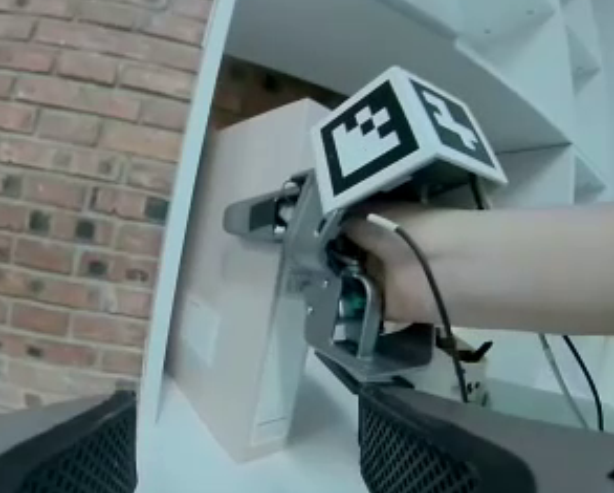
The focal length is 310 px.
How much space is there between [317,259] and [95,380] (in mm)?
568

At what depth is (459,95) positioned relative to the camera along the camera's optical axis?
20.29 inches

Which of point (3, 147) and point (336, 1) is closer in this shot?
point (336, 1)

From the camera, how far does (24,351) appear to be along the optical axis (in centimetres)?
42.7

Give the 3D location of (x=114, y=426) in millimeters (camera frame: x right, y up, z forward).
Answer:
(-48, -48, 67)

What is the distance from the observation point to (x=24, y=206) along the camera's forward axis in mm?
411

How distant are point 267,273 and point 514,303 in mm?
186

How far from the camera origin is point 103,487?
59mm

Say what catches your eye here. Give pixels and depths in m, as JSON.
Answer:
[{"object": "binder", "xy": [244, 294], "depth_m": 0.286}]

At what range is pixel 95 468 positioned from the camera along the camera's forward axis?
56mm

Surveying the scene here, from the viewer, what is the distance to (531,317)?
0.13m

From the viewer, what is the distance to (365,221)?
173mm

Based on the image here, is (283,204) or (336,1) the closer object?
(283,204)

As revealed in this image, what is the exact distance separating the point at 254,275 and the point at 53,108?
1.621 feet

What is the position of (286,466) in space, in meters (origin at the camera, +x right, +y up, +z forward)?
(-0.013, -0.213, 0.275)

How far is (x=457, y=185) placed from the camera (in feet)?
0.57

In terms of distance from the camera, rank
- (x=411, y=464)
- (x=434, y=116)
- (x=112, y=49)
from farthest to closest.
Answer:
(x=112, y=49) > (x=434, y=116) > (x=411, y=464)

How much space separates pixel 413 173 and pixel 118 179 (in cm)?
51.1
